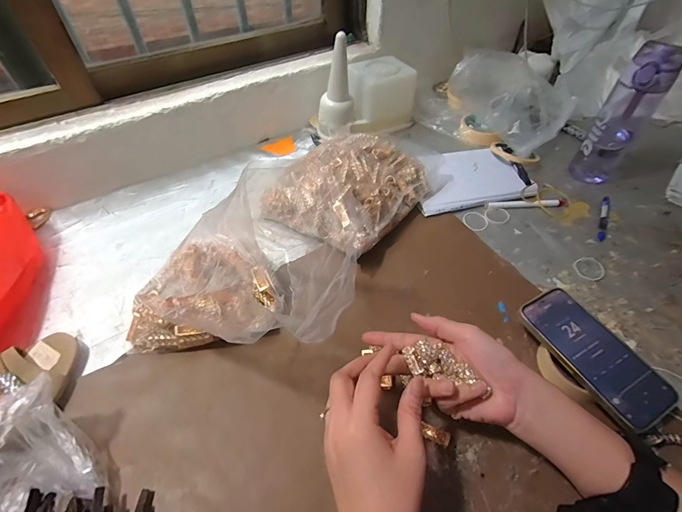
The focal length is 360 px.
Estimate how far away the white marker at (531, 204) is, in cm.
60.2
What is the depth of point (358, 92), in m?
0.665
